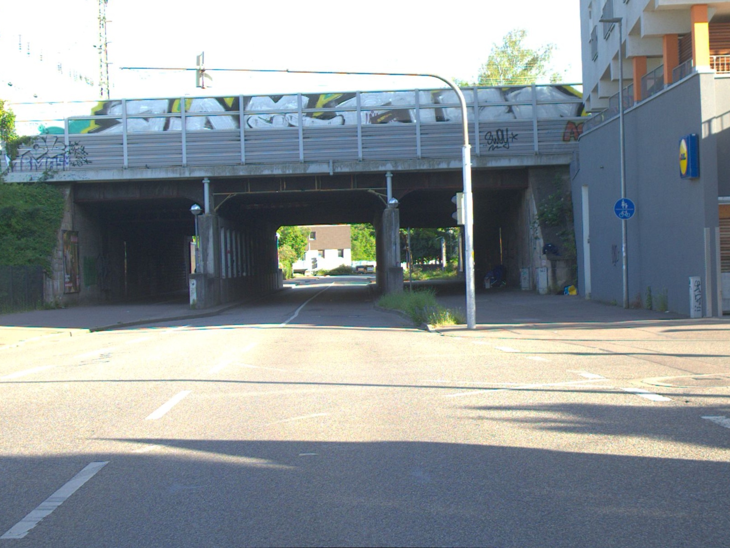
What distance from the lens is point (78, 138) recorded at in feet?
219

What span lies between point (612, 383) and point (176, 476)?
827cm

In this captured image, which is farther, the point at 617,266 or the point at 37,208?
the point at 37,208

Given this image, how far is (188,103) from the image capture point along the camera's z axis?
66.7m

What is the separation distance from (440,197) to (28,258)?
75.3 feet

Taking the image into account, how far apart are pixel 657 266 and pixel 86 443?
104 feet

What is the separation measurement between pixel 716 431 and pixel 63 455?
5439mm

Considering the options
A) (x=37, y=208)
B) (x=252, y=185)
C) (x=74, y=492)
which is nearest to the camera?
(x=74, y=492)

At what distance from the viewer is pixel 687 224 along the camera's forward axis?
39032 millimetres

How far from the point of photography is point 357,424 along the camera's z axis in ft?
46.8

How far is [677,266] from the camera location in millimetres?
40589

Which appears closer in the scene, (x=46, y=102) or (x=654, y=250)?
(x=654, y=250)

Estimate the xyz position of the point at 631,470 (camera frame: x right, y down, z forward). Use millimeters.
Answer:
(1870, 1368, 10976)

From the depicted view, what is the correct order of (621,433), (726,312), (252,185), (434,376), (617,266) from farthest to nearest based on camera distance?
1. (252,185)
2. (617,266)
3. (726,312)
4. (434,376)
5. (621,433)

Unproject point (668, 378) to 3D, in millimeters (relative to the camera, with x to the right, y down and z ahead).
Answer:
(3662, 1252, 18900)

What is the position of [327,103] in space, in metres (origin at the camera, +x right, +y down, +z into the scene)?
(-1.61, -7.22, 66.77)

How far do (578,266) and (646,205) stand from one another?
17.8 m

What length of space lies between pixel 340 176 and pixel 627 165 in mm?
22792

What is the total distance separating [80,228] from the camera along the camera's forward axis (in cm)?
6643

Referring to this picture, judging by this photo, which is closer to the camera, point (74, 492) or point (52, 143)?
point (74, 492)

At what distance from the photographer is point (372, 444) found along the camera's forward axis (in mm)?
12719

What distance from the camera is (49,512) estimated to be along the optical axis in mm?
9660

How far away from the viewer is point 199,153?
66780 millimetres
